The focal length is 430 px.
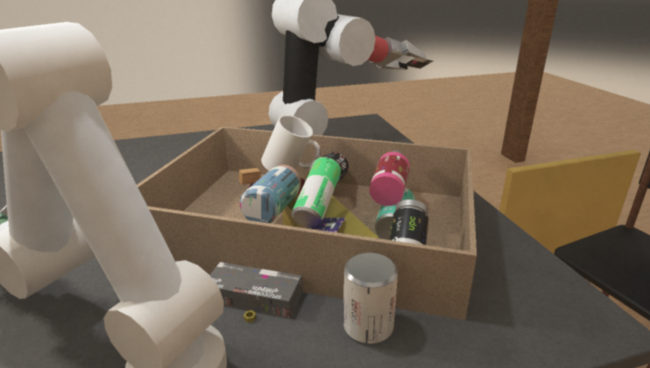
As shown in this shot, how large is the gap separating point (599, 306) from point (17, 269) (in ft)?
2.723

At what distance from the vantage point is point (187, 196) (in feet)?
3.168

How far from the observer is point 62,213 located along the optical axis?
1.831ft

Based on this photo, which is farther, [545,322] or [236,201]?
[236,201]

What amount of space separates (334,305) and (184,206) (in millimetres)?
441

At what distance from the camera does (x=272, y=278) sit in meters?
0.698

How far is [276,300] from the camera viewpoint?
0.658 m

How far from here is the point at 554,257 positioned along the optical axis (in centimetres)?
79.0

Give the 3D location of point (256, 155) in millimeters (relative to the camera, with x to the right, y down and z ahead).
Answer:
(-172, -71, 1092)

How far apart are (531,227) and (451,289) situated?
1445 millimetres

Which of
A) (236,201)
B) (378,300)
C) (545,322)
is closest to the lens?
(378,300)

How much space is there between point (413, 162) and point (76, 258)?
2.225 ft

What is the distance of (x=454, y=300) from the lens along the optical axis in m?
0.646

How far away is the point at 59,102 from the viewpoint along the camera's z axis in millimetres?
442

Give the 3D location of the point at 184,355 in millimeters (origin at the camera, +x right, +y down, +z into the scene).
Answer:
(-170, 207, 533)

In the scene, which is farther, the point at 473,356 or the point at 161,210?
the point at 161,210

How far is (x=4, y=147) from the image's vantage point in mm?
484
